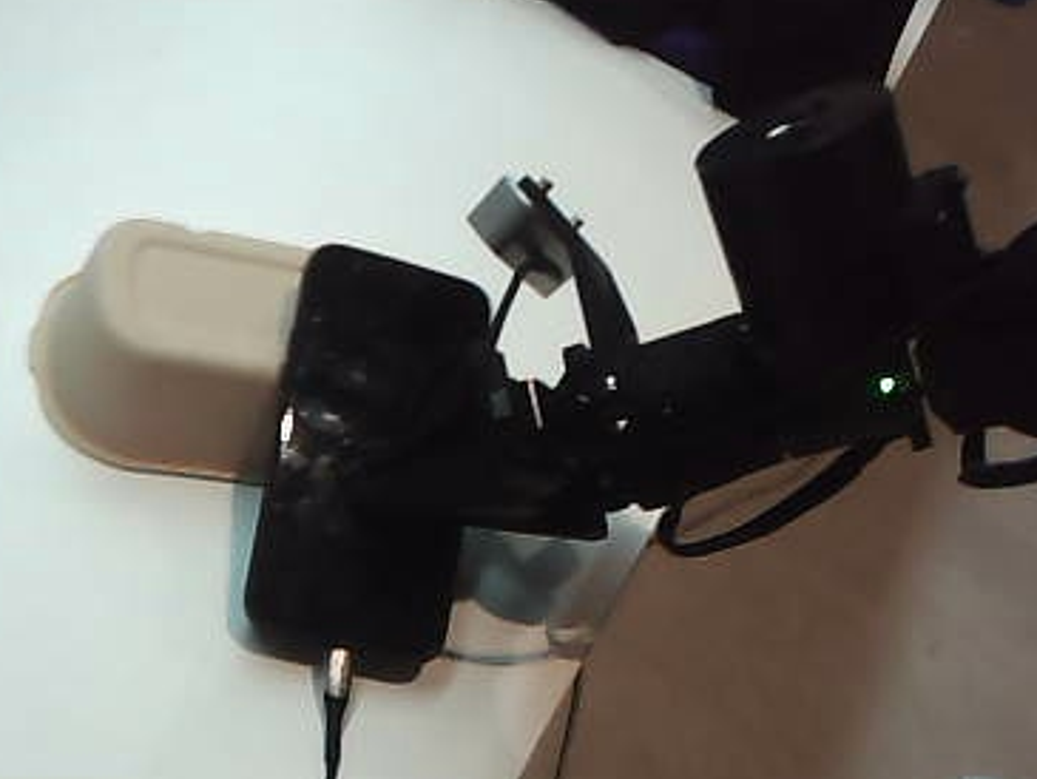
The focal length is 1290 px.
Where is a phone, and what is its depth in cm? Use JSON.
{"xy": [356, 498], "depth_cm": 50.1}
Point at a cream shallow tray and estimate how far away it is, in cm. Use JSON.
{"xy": [166, 348], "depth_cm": 51.1}
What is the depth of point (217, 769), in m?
0.468
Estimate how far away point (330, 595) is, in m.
0.490
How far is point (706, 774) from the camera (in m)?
1.497
